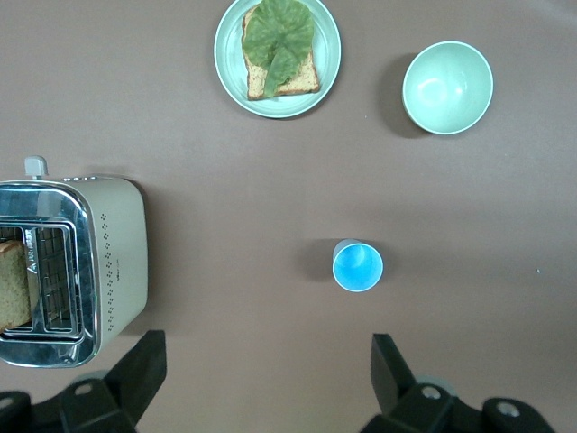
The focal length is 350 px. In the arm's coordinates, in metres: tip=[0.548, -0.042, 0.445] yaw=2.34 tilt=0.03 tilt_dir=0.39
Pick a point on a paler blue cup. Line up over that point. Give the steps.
Paler blue cup: at (357, 263)
Going straight down, the gripper lands at: (288, 225)
Gap right in the image ≈ 0.116 m
Gap up in the image ≈ -0.064 m
Image right, in the arm's axes = (cos(yaw), sin(yaw)) = (cos(2.34), sin(2.34)) = (-0.696, 0.718)
Image up, in the arm's axes = (-sin(yaw), cos(yaw)) = (-0.718, -0.696)
Move = gap right × image right + gap up × image up = 0.116 × (-0.696, 0.718) + (-0.064) × (-0.718, -0.696) = (-0.035, 0.128) m
New position = tip + move = (0.548, -0.042) + (-0.035, 0.128) = (0.513, 0.086) m
Length of the move = √((-0.035)² + 0.128²) = 0.133 m
Lined up before moving (within 0.02 m)? 0.133 ≥ 0.02, so no
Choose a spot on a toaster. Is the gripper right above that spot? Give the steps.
Toaster: at (81, 227)
Going straight down, the gripper lands at: (288, 225)
Gap right in the image ≈ -0.255 m
Gap up in the image ≈ 0.026 m
Image right, in the arm's axes = (cos(yaw), sin(yaw)) = (cos(2.34), sin(2.34)) = (-0.696, 0.718)
Image up, in the arm's axes = (-sin(yaw), cos(yaw)) = (-0.718, -0.696)
Move = gap right × image right + gap up × image up = -0.255 × (-0.696, 0.718) + 0.026 × (-0.718, -0.696) = (0.159, -0.201) m
New position = tip + move = (0.548, -0.042) + (0.159, -0.201) = (0.707, -0.243) m
Length of the move = √(0.159² + (-0.201)²) = 0.256 m
Lined up (within 0.02 m)? 0.256 ≥ 0.02, so no
